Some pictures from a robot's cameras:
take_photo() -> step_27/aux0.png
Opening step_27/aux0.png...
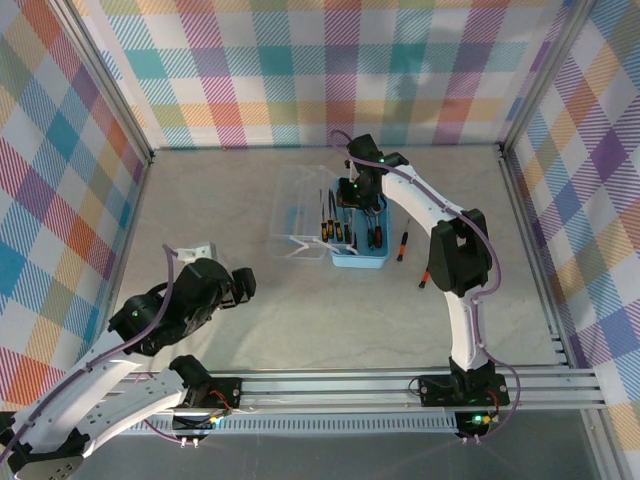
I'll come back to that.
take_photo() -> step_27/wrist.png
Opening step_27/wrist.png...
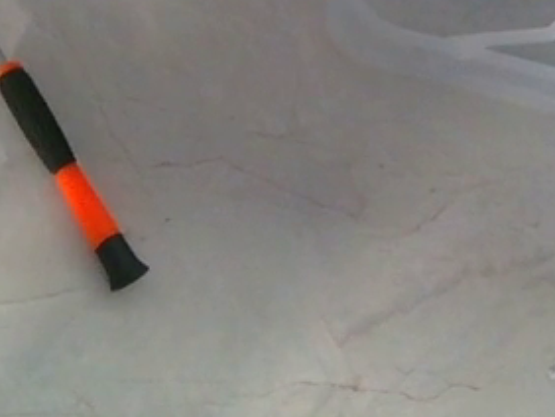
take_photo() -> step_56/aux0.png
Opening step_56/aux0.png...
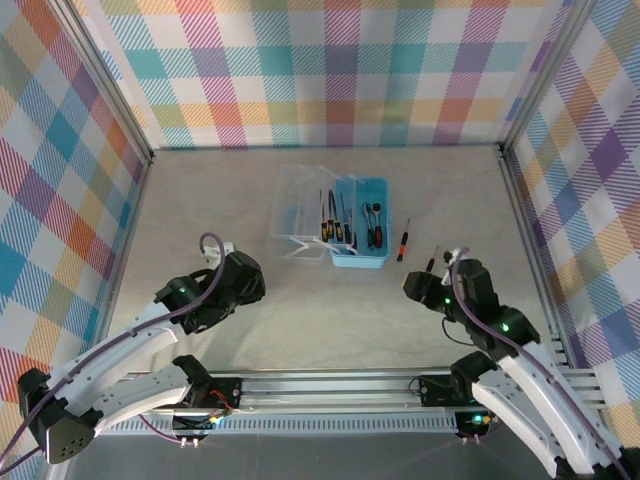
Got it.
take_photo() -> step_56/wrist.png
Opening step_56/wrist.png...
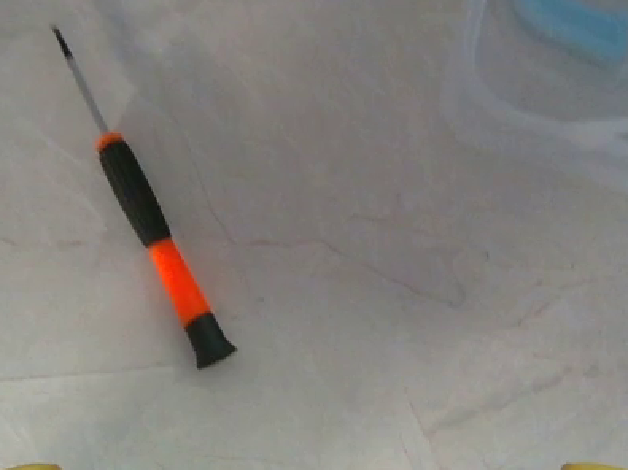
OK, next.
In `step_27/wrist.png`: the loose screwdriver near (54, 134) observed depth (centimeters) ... 28.4
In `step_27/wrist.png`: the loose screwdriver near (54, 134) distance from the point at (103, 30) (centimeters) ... 5.2
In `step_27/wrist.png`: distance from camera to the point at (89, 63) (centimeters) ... 30.3
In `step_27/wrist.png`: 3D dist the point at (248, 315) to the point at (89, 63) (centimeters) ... 11.7
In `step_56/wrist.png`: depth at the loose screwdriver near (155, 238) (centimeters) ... 22.8
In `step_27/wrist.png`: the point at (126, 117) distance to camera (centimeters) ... 30.3
